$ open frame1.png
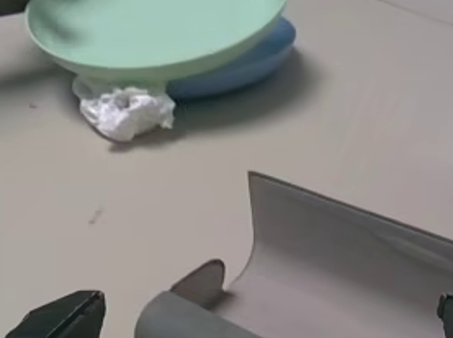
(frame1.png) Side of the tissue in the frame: left.
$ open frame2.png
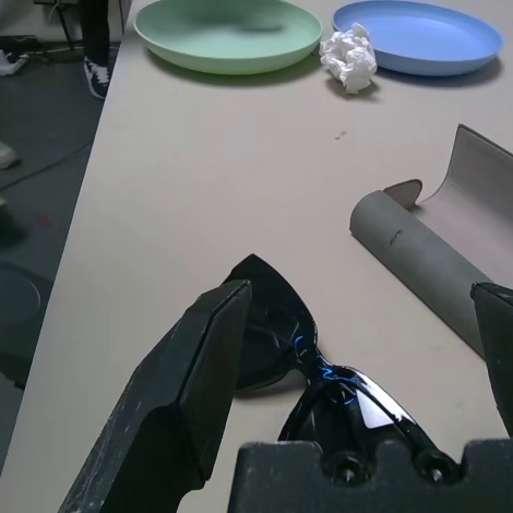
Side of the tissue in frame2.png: right.
